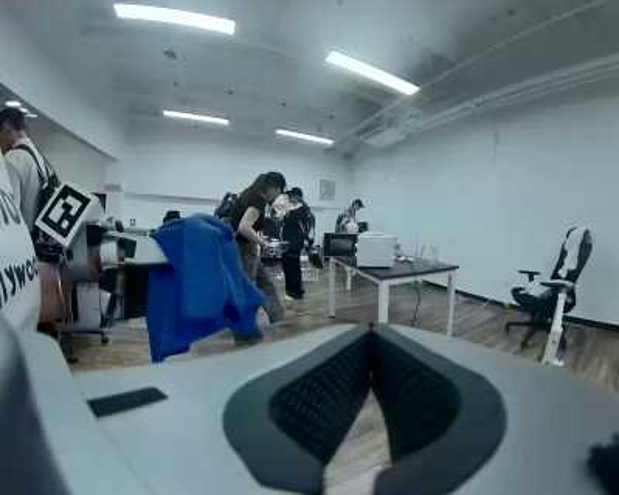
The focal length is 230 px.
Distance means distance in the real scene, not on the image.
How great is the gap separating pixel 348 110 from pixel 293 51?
1794mm

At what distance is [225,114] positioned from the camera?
4758 mm

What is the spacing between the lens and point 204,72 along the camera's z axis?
3326 millimetres

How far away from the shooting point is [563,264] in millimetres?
1446

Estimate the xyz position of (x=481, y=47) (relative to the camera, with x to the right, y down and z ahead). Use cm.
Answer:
(224.9, -278.1, 191.8)

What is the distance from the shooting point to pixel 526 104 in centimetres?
181.1

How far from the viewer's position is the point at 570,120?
1.341 metres

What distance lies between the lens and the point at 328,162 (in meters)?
5.962

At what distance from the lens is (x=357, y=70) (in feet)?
6.923

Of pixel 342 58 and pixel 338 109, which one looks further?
pixel 338 109

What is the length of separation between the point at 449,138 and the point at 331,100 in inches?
91.27

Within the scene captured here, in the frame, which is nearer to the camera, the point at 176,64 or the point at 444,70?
the point at 444,70

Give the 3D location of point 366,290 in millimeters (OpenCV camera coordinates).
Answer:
(881, 705, 3651)

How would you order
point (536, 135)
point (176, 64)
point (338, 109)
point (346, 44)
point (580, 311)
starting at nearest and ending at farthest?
point (580, 311) → point (536, 135) → point (346, 44) → point (176, 64) → point (338, 109)

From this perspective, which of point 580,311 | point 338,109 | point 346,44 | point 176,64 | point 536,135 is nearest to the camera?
point 580,311

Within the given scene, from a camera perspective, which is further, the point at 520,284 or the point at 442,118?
the point at 442,118

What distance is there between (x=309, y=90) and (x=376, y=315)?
383.3 cm

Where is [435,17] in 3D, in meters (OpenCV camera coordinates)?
(1.355, -2.789, 1.726)

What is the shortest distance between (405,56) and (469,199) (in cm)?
242.4

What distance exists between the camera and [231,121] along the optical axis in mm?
4958

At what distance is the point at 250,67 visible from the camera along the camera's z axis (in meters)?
3.168

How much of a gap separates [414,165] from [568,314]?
348.8 centimetres

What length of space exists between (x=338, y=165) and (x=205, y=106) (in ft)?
11.679
